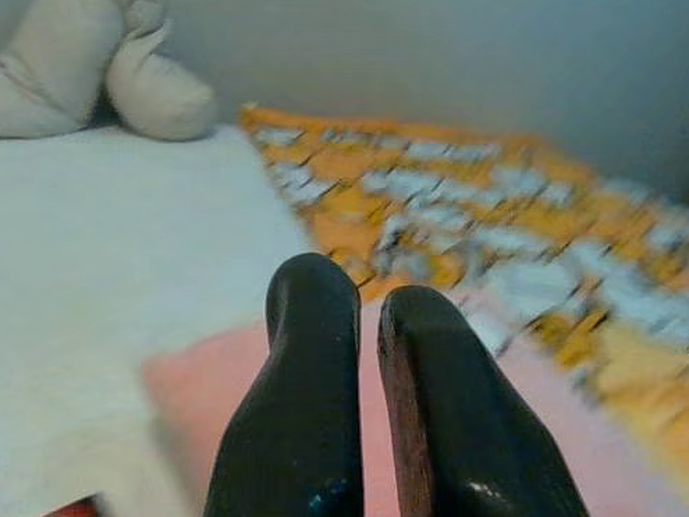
### Which is nearer in depth, the yellow patterned blanket @ (542, 227) or the surface at (639, 414)?
surface at (639, 414)

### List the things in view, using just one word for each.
gripper, fabric, cushions, wall

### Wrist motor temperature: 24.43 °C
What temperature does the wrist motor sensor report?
24.43 °C

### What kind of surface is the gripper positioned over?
It is over a soft, pale surface that looks like a bed, next to a plain wall.

### What distance is the surface at (476, 247) from the camera at? I need it in centimetres. Leave out the unit.
79.9

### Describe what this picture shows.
Two dark gripper fingers reach over a pale, bed-like surface with a pink cloth, a crumpled orange and pale blue patterned fabric, and greyish-white cushion-like shapes at the back.

